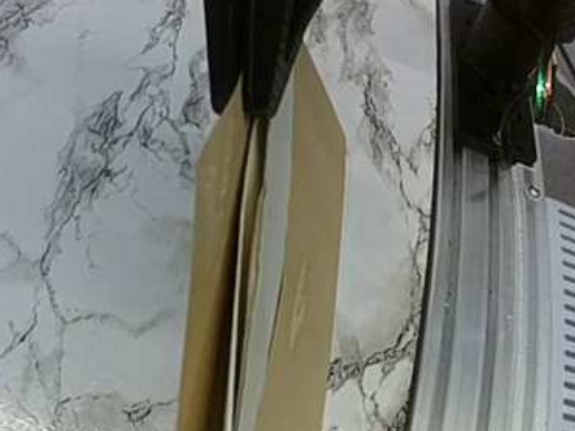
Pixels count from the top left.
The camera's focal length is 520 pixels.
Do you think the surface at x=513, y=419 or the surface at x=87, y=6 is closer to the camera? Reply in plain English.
Of the surface at x=87, y=6 and the surface at x=513, y=419, the one nearer the lens is the surface at x=513, y=419.
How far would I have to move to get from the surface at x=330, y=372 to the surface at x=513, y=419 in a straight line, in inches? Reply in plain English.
The distance separating the surface at x=330, y=372 and the surface at x=513, y=419 is roughly 4 inches.
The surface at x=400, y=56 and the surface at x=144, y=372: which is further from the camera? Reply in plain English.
In this photo, of the surface at x=400, y=56 and the surface at x=144, y=372, the more distant one is the surface at x=400, y=56.
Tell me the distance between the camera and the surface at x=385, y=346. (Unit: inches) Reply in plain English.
The surface at x=385, y=346 sits 11 inches from the camera.
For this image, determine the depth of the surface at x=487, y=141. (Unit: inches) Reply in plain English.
Relative to the camera, the surface at x=487, y=141 sits at a depth of 14 inches.
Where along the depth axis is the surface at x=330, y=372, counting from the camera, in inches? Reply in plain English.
The surface at x=330, y=372 has a depth from the camera of 10 inches.
